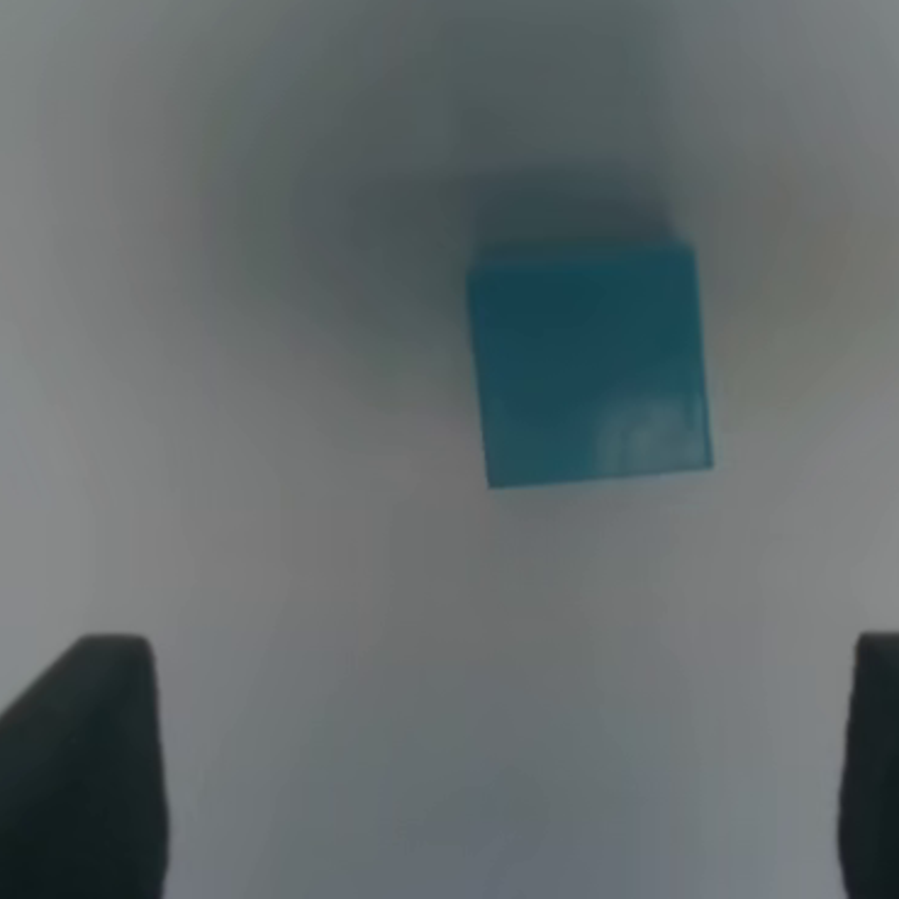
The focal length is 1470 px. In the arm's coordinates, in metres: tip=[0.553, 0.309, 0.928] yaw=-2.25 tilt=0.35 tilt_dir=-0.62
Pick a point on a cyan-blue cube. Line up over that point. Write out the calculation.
Cyan-blue cube: pixel (588, 332)
Where the gripper would land: (514, 468)
Error right in the picture ≈ 0.013 m
Error up in the picture ≈ 0.022 m
Picture right, in the arm's axes = (cos(yaw), sin(yaw)) = (cos(-2.25), sin(-2.25)) = (-0.628, -0.778)
Picture up, in the arm's axes = (-sin(yaw), cos(yaw)) = (0.778, -0.628)
Move = error right × picture right + error up × picture up = 0.013 × (-0.628, -0.778) + 0.022 × (0.778, -0.628) = (0.009, -0.024) m
Goal = tip + move = (0.553, 0.309) + (0.009, -0.024) = (0.562, 0.285) m
Distance to move = √(0.009² + (-0.024)²) = 0.026 m
Lined up before the move (within 0.02 m)? 0.026 ≥ 0.02, so no
